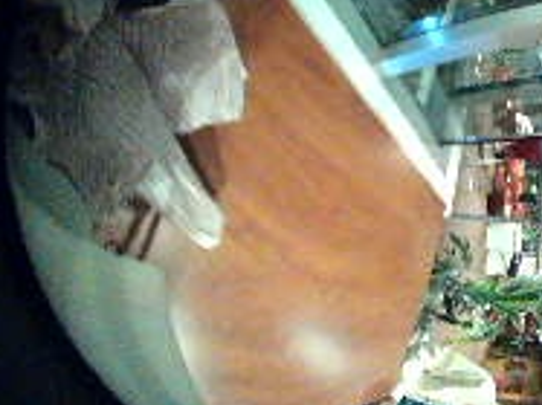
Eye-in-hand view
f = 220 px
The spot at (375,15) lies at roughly 508 millimeters from the camera.
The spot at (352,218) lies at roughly 355 millimeters from the camera.
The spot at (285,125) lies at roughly 281 millimeters from the camera.
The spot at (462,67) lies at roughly 445 millimeters from the camera.
